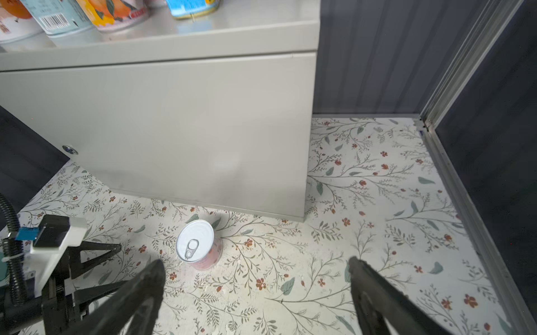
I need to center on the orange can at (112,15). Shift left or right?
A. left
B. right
A.
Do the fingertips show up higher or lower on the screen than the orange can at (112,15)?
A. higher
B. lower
B.
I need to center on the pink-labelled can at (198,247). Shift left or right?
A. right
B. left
B.
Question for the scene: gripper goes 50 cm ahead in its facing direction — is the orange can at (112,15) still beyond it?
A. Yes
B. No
B.
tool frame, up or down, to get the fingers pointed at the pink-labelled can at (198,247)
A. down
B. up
A.
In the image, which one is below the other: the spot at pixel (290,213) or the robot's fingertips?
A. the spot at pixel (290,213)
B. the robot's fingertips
B.
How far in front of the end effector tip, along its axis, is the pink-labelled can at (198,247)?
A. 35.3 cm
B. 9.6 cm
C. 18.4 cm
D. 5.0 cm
C.
